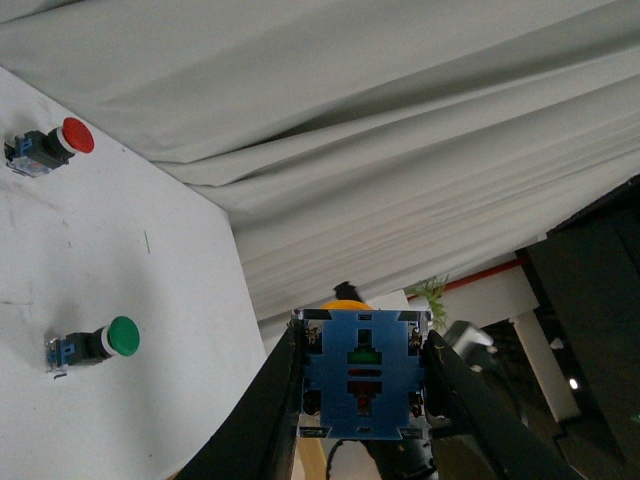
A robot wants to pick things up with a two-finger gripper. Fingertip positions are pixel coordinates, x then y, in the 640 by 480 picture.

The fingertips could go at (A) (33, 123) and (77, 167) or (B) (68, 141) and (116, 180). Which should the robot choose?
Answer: A

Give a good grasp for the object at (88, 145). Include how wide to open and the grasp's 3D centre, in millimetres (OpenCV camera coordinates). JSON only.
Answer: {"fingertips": [[57, 117], [58, 174]], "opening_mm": 74, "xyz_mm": [-274, -105, 412]}

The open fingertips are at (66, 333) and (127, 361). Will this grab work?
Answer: Yes

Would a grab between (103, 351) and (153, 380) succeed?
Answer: No

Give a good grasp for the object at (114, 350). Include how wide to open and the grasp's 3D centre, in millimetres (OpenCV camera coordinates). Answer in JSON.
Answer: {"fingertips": [[90, 314], [109, 374]], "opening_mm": 59, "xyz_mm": [-209, 94, 376]}

